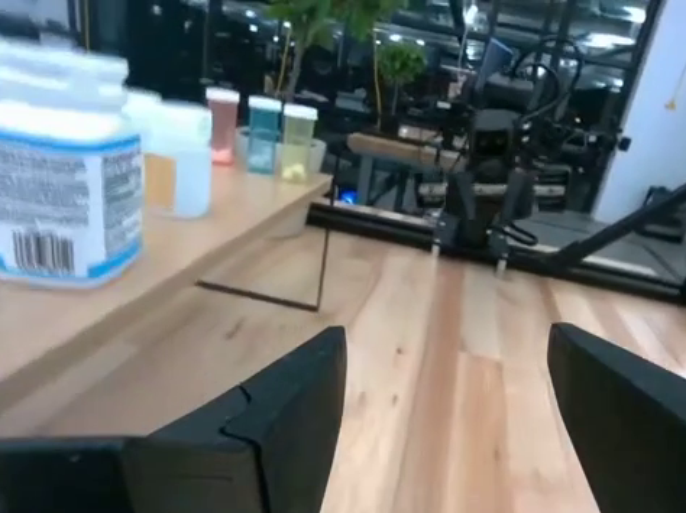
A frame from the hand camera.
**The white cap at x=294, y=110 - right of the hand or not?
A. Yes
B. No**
B. No

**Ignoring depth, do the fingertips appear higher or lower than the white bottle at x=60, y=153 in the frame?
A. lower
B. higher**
A. lower

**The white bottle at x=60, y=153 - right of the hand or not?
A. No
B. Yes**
A. No

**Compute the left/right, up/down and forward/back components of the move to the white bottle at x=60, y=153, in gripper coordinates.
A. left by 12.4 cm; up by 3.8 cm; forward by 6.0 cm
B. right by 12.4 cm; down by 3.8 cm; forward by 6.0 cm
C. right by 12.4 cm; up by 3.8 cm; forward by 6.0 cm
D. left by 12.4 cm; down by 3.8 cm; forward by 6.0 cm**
A. left by 12.4 cm; up by 3.8 cm; forward by 6.0 cm

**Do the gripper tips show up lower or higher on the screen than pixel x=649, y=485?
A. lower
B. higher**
B. higher

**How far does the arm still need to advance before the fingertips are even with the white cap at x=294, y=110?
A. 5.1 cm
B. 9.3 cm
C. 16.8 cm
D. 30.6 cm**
D. 30.6 cm

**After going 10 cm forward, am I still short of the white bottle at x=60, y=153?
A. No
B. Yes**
A. No

